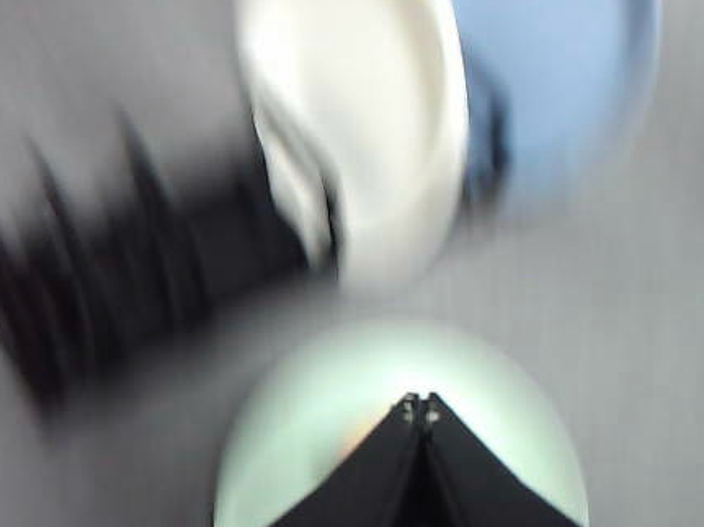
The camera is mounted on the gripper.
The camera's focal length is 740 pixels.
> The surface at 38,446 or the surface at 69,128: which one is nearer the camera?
The surface at 38,446.
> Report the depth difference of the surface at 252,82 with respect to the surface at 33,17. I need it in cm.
-12.8 centimeters.
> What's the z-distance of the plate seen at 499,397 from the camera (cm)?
47.5 centimeters.
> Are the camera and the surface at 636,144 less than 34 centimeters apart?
No.
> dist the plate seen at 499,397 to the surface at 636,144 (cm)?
28.2 centimeters.
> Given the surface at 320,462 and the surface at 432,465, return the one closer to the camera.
The surface at 432,465.
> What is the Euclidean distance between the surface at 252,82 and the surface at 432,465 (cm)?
45.5 centimeters.
